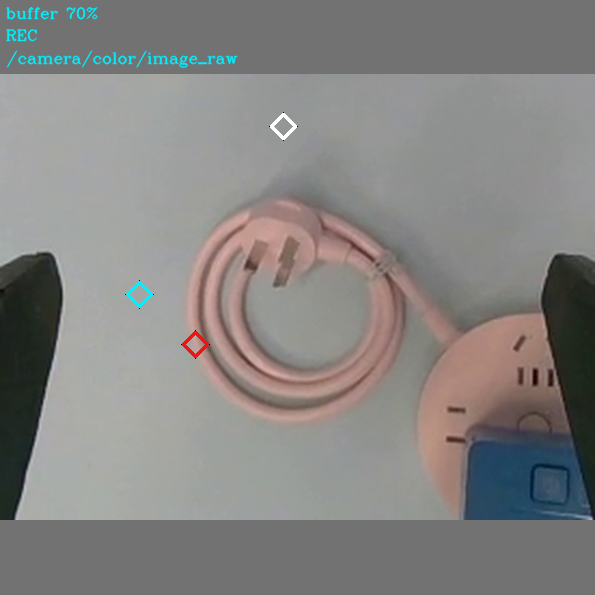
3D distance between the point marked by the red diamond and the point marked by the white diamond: 11.9 centimeters
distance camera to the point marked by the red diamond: 42.2 centimeters
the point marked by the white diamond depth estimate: 42.8 centimeters
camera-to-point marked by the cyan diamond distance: 43.2 centimeters
